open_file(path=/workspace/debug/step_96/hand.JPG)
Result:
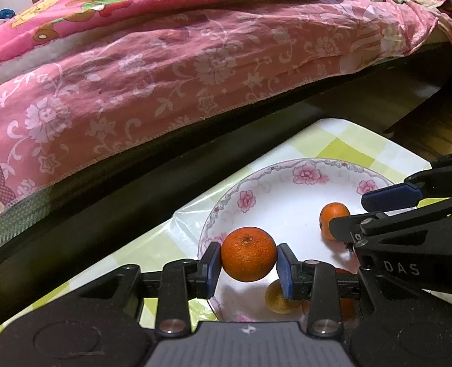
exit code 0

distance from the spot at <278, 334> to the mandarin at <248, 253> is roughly 8.7cm
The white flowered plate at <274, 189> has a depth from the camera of 23.5cm.
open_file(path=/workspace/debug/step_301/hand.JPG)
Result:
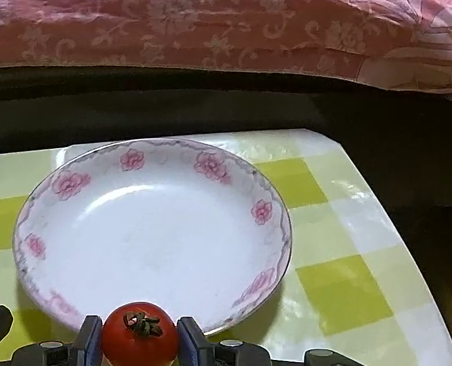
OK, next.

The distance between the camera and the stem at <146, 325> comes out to 12.3cm.
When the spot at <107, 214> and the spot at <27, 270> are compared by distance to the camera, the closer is the spot at <27, 270>.
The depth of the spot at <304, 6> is 34.5cm.
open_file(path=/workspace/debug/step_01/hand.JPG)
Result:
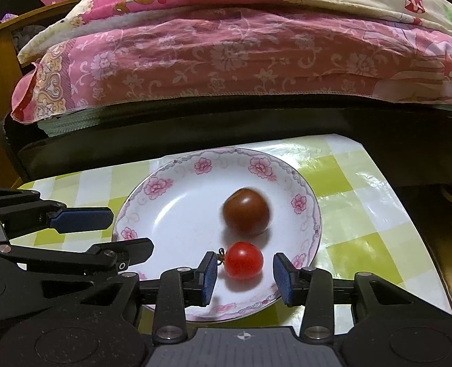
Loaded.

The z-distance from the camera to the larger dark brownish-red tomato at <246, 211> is 19.4cm.
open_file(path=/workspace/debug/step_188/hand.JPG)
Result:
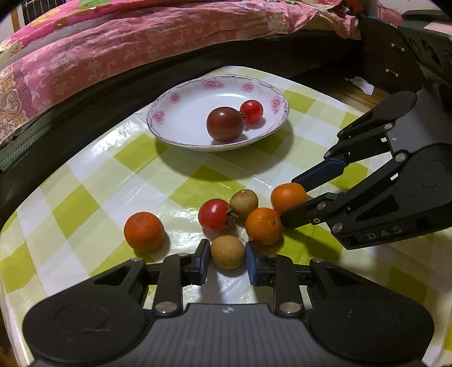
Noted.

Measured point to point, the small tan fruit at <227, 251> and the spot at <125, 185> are 14.2cm apart.
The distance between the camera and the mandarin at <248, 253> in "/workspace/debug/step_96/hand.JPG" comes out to 14.0cm.
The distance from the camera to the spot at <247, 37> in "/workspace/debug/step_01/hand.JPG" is 25.5cm.
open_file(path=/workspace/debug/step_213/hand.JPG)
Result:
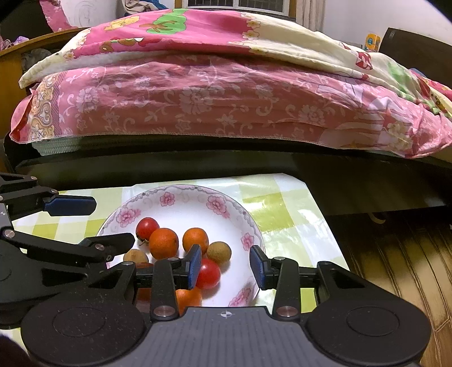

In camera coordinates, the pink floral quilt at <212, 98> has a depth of 24.5cm.
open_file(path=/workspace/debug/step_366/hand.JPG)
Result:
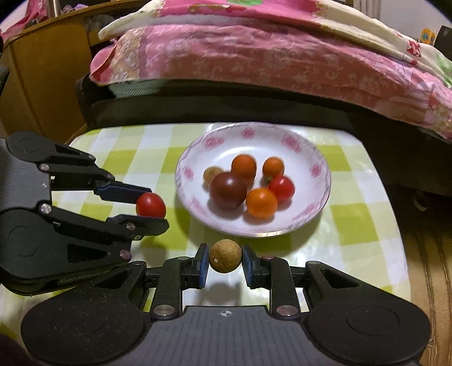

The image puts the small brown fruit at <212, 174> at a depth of 23.9cm.
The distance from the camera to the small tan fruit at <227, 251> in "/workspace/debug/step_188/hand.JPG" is 14.4cm.
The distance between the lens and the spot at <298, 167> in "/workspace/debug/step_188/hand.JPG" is 22.1cm.
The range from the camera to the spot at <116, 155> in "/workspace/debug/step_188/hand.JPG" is 24.4cm.
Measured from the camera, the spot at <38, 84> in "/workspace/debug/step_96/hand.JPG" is 17.1cm away.
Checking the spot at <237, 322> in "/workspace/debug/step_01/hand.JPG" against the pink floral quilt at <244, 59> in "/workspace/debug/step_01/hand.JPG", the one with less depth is the spot at <237, 322> in "/workspace/debug/step_01/hand.JPG".
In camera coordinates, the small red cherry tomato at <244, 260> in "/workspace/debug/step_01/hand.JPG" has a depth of 17.6cm.
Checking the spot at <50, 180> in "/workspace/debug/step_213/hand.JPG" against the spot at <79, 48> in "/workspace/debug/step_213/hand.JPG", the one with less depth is the spot at <79, 48> in "/workspace/debug/step_213/hand.JPG".
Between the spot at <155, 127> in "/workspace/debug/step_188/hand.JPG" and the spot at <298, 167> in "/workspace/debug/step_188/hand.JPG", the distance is 17.2cm.
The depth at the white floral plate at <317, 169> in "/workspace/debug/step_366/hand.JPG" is 23.9cm.
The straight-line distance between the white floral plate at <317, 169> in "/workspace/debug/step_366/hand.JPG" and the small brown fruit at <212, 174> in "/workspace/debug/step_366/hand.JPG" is 12.7cm.
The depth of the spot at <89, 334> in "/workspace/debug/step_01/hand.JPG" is 4.8cm.
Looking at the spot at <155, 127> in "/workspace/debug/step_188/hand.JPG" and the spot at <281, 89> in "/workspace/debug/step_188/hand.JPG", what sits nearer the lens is the spot at <155, 127> in "/workspace/debug/step_188/hand.JPG".
